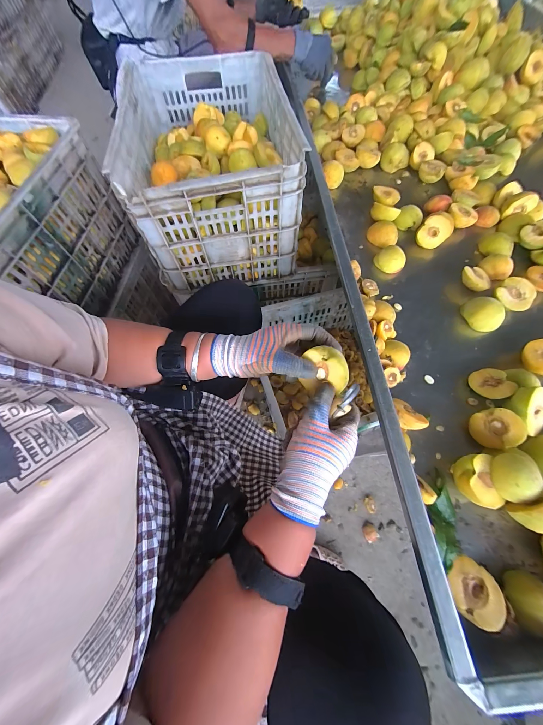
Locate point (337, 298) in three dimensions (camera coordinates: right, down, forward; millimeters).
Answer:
(183, -177, 674)

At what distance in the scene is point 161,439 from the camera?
0.326m

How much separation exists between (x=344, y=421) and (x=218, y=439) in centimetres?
20.6

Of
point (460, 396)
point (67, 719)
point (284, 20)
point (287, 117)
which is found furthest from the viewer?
point (284, 20)

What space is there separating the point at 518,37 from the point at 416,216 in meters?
0.650

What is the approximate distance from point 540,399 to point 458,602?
0.289m

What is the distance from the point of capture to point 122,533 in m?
0.180

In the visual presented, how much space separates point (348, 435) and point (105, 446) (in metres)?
0.225

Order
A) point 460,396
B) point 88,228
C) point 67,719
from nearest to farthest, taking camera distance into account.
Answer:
1. point 67,719
2. point 460,396
3. point 88,228

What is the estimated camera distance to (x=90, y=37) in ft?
2.645

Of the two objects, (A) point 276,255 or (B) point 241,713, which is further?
(A) point 276,255

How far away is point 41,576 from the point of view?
13.4 centimetres

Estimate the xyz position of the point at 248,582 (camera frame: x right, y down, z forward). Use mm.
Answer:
(-20, 192, 210)

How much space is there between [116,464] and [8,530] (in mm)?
64

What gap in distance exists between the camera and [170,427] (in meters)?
0.355

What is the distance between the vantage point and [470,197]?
569mm

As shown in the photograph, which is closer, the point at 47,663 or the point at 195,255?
the point at 47,663

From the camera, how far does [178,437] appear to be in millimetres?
347

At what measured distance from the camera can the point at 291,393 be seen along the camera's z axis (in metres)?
0.637

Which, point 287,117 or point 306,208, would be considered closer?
point 287,117

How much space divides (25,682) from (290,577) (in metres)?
0.169

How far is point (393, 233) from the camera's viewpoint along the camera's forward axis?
20.68 inches

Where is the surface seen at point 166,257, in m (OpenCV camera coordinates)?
(-0.241, -0.238, 0.556)
